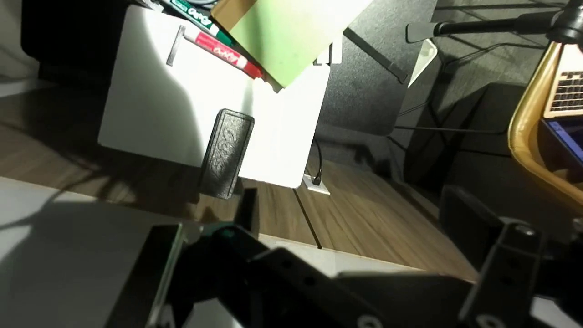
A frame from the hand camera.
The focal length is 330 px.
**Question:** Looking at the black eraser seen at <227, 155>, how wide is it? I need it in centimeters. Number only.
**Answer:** 5.2

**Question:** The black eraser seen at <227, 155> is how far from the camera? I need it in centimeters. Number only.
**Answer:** 47.9

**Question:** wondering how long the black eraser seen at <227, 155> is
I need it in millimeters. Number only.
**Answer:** 126

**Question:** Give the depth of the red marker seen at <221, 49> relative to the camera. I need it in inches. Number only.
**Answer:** 18.4

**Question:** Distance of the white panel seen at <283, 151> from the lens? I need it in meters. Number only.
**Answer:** 0.509

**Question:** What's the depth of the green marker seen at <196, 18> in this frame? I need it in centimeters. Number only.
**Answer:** 45.8

